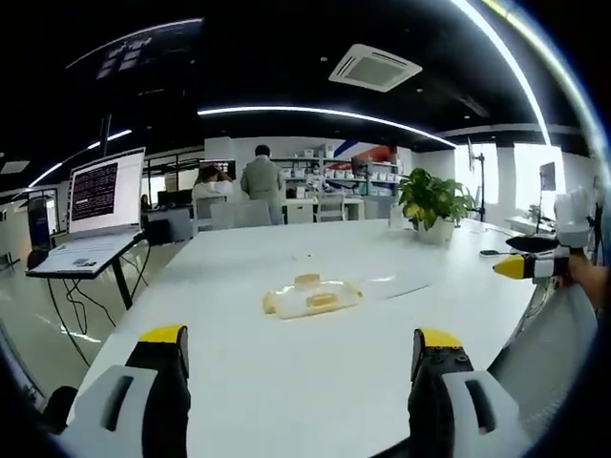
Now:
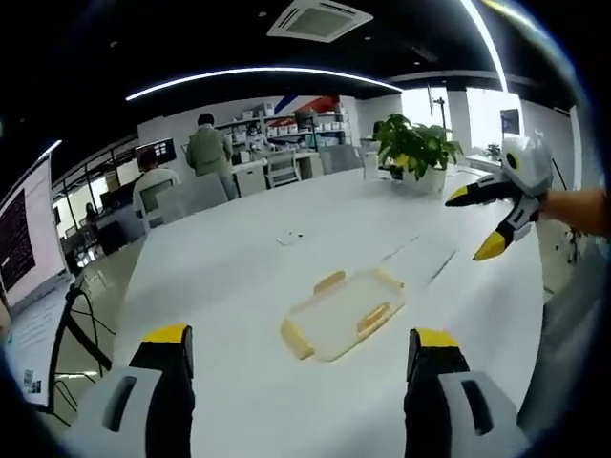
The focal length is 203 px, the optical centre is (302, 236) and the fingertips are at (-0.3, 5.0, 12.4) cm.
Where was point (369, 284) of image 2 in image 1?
[335, 288]
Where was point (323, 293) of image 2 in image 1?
[300, 284]
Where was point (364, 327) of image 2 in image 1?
[312, 304]
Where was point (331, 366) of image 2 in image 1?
[284, 322]
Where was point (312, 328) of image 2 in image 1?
[282, 300]
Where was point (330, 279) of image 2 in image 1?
[308, 276]
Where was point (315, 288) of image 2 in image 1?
[295, 280]
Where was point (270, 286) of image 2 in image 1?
[271, 278]
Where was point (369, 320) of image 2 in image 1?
[317, 300]
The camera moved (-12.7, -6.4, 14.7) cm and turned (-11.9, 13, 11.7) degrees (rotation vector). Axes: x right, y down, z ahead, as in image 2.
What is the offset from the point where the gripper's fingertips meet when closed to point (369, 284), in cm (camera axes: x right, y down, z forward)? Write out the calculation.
Same point in image 1: (335, 288)
Lens distortion: small
With the camera's turn undone = (335, 288) rotated by (11.9, -13, -11.7) degrees = (294, 242)
Parallax in x = 294 − 369 = -75 px
Pixels from centre = 294 − 302 = -8 px
Depth = (focal length × move right − pixels from centre × move ahead) / parallax = (203 × (-12.7) − (-8) × 14.7) / (-75) = (-2578.1 − (-117.6)) / (-75) = -2460.5 / (-75) = 32.8 cm
Right of the camera ≈ 11.7 cm
Down from the camera ≈ 8.4 cm
Offset = (right, down, depth) − fingertips = (11.7, 8.4, 32.8) − (-0.3, 5.0, 12.4) = (12.0, 3.4, 20.4) cm
Would closing now pinch that exact spot? no
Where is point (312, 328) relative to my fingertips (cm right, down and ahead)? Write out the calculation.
Same point in image 1: (282, 300)
Lens distortion: small
With the camera's turn undone = (282, 300) rotated by (11.9, -13, -11.7) degrees = (245, 265)
Parallax in x = 245 − 312 = -67 px
Pixels from centre = 245 − 302 = -57 px
Depth = (focal length × move right − pixels from centre × move ahead) / parallax = (203 × (-12.7) − (-57) × 14.7) / (-67) = (-2578.1 − (-837.9)) / (-67) = -1740.2 / (-67) = 26.0 cm
Right of the camera ≈ 1.4 cm
Down from the camera ≈ 12.8 cm
Offset = (right, down, depth) − fingertips = (1.4, 12.8, 26.0) − (-0.3, 5.0, 12.4) = (1.7, 7.8, 13.6) cm
Would closing now pinch that exact spot? no
